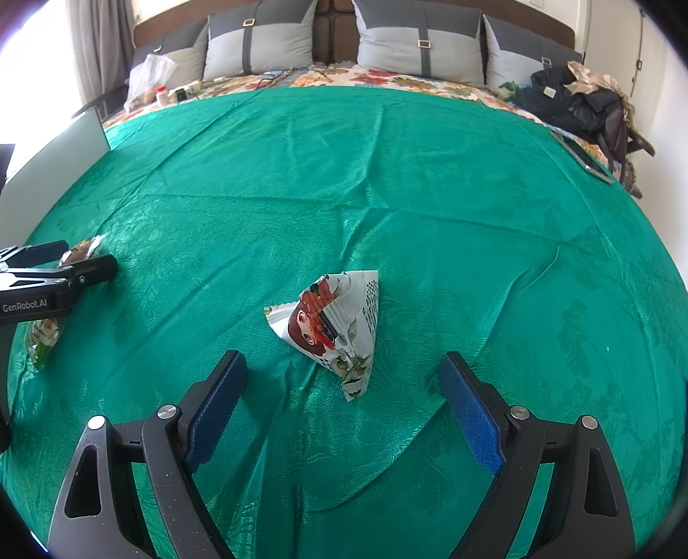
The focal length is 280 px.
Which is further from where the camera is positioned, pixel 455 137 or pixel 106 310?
pixel 455 137

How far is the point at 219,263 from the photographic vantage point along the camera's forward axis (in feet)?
0.512

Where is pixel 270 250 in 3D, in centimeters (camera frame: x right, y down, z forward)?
(-4.5, -1.8, 16.3)

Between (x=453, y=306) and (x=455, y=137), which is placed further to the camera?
(x=455, y=137)

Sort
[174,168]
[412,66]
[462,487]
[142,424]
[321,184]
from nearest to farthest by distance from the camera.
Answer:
[142,424]
[462,487]
[321,184]
[174,168]
[412,66]

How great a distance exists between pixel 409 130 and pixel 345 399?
0.292 metres

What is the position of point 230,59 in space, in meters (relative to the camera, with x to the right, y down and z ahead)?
(-0.520, -1.024, 0.888)

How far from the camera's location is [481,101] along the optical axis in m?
0.684

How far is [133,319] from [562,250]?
1.004 feet

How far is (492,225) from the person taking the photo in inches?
7.03

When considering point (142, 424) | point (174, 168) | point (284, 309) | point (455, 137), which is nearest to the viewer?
point (142, 424)

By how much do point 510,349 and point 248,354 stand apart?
0.430 ft

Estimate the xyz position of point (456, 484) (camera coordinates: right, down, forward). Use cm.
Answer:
(4.7, 8.5, 8.4)

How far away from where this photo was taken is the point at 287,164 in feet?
0.746

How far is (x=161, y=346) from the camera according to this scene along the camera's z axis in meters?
0.121

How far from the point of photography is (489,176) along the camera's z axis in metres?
0.224

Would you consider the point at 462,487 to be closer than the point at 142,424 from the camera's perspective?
No

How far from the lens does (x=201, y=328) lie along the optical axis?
12.9 cm

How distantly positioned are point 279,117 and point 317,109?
0.179ft

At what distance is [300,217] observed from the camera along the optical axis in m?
0.181

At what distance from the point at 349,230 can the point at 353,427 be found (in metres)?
0.115

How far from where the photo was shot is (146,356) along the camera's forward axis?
11.7 centimetres

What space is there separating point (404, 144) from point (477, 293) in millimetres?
185
